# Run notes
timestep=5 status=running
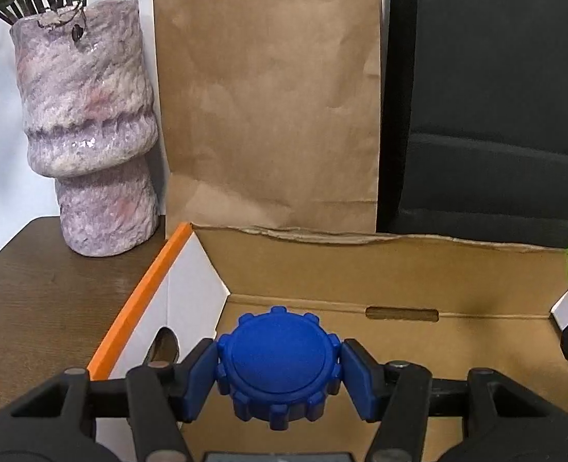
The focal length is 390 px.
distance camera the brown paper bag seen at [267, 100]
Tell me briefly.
I'd say 12.4 in.
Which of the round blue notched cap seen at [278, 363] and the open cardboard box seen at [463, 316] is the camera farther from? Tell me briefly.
My answer is the open cardboard box.
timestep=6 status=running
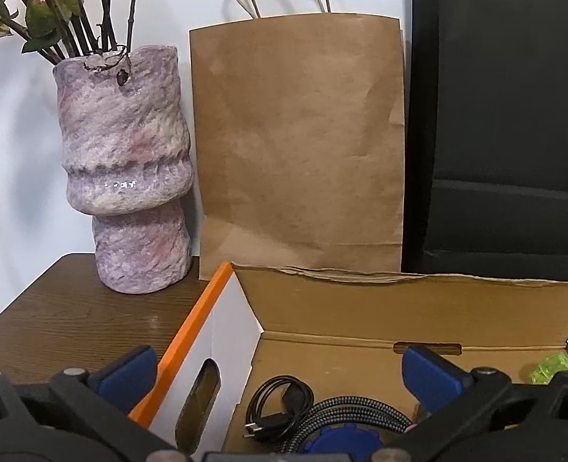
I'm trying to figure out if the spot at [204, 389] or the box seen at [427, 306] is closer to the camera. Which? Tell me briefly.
The spot at [204, 389], I think.
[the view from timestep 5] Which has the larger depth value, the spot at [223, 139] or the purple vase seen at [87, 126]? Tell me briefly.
The farther one is the spot at [223, 139].
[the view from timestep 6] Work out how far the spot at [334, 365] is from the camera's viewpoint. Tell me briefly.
It's about 11.1 in away.
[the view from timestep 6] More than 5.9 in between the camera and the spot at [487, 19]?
yes
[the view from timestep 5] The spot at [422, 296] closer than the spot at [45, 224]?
yes
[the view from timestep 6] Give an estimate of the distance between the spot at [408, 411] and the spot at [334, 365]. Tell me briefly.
Just about 2.7 in.
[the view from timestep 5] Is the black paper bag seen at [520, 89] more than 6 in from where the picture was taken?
yes
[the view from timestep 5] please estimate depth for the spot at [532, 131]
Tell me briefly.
It's about 10.4 in away.
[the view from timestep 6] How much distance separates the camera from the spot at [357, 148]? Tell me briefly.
Maybe 13.3 in.
